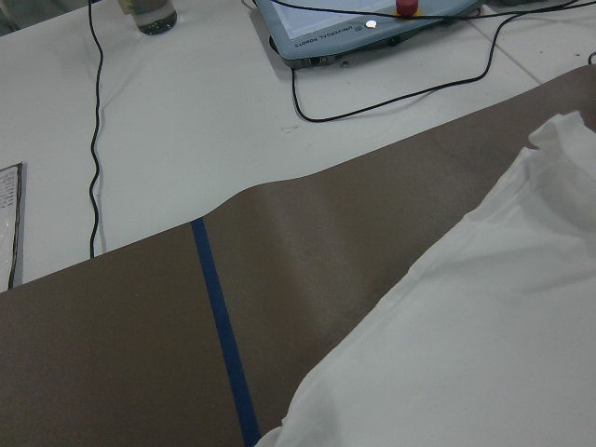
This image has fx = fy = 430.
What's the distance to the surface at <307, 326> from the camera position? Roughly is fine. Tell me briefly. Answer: Somewhere near 276 millimeters.
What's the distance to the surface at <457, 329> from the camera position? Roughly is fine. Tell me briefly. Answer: Somewhere near 259 millimeters.
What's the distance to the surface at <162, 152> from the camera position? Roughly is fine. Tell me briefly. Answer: Somewhere near 552 millimeters.
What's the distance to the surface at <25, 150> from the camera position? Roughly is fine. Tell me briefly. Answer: Somewhere near 602 millimeters.
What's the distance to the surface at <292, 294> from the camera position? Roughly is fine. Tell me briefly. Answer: Somewhere near 290 millimeters.
